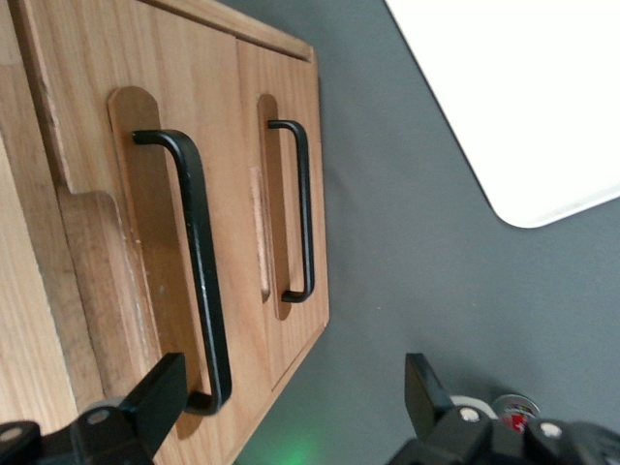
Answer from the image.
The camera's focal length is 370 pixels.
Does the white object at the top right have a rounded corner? Yes, it does.
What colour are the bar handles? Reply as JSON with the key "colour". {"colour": "black"}
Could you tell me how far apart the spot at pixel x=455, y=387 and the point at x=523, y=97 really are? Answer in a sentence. Going straight from the spot at pixel x=455, y=387 to the point at x=523, y=97 covers 13.7 inches.
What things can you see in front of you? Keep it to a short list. Wooden cabinet, two handles, white panel, grey surface, gripper fingers
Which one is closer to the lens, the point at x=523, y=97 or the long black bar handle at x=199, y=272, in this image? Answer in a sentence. When the point at x=523, y=97 and the long black bar handle at x=199, y=272 are compared by distance to the camera, the closer is the long black bar handle.
